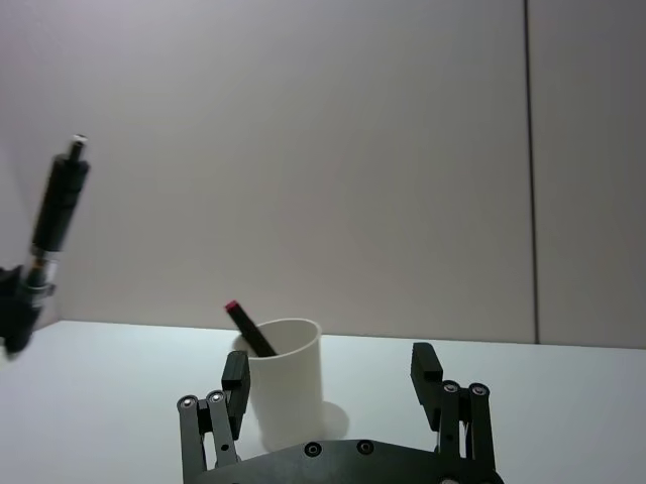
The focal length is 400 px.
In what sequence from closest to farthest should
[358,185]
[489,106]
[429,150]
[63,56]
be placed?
[489,106]
[429,150]
[358,185]
[63,56]

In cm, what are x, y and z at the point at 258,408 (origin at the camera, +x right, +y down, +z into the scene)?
(-5.8, 15.6, 37.1)

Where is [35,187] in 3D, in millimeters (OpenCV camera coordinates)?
(-555, -108, 765)

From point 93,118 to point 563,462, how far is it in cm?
79.4

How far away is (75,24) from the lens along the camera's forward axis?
63.5cm

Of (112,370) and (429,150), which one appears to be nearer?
(429,150)

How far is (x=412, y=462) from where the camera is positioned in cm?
9.4

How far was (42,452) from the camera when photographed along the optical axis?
44.9 centimetres

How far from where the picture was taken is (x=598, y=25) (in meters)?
0.406

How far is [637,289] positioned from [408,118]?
338 millimetres

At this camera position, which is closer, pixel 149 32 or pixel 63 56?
pixel 149 32

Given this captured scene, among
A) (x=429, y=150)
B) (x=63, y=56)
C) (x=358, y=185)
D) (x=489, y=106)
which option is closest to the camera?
(x=489, y=106)

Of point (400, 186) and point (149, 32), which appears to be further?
point (149, 32)

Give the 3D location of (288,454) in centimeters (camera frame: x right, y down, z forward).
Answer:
(-0.8, 5.3, 9.8)

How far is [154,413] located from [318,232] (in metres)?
0.324

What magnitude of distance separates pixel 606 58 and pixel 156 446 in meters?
0.636

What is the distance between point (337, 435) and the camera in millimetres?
410

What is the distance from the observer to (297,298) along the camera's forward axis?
645 millimetres

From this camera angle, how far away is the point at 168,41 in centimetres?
59.3

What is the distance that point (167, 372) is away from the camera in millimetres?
581

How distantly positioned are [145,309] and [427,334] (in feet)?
1.704

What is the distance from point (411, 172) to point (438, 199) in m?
0.050

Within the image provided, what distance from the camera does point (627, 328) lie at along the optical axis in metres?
0.475
